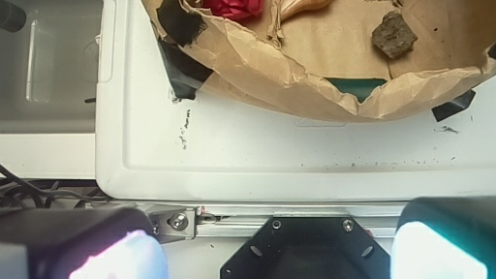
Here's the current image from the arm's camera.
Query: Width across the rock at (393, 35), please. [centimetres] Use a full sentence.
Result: To grasp the rock at (393, 35), the gripper must open about 3 cm.
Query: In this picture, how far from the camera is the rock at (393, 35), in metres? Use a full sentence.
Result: From the viewpoint of this photo, the rock at (393, 35) is 0.27 m away.
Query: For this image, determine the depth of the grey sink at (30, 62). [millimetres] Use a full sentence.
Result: The distance from the camera to the grey sink at (30, 62) is 363 mm.
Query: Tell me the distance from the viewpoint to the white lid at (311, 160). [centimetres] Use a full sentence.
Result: The range from the camera to the white lid at (311, 160) is 29 cm.
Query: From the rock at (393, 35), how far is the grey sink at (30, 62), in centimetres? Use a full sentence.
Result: distance from the rock at (393, 35) to the grey sink at (30, 62) is roughly 40 cm
